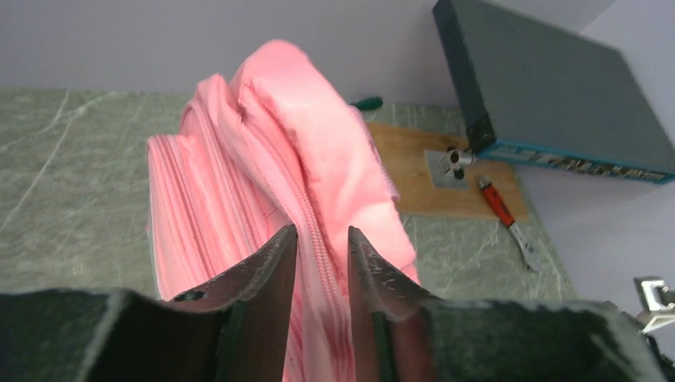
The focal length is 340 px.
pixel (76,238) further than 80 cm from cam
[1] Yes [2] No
2
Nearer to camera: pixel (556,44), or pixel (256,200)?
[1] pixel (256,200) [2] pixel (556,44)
1
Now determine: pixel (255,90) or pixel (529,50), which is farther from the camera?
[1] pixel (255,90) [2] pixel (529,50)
2
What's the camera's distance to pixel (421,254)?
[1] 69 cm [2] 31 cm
1
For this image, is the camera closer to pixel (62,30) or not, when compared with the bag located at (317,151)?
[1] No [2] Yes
1
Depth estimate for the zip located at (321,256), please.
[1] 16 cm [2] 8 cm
1
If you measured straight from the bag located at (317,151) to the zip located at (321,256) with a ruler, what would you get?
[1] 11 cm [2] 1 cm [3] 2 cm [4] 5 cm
4
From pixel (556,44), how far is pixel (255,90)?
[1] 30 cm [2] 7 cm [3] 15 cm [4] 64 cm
4
